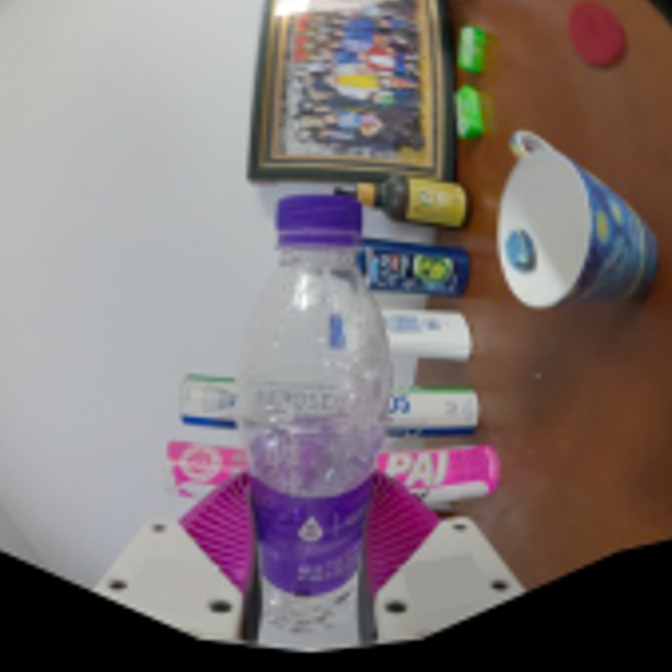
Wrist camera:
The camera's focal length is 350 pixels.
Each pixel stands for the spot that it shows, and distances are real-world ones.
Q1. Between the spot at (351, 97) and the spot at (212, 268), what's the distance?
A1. It comes to 0.403 m.

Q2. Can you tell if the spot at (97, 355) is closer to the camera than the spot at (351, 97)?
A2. Nope.

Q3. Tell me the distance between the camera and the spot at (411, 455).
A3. Depth: 0.365 m.

